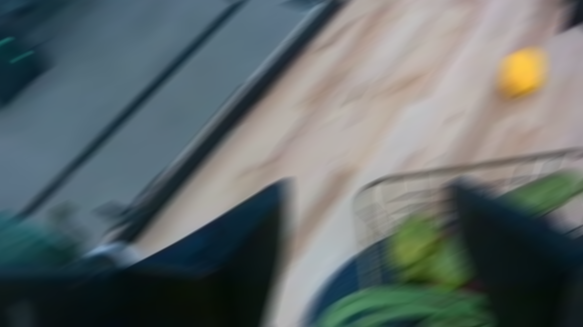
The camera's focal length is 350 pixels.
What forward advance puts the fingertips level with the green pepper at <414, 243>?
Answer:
18.4cm
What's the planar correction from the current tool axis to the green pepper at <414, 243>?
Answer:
6.5cm right; 15.7cm down
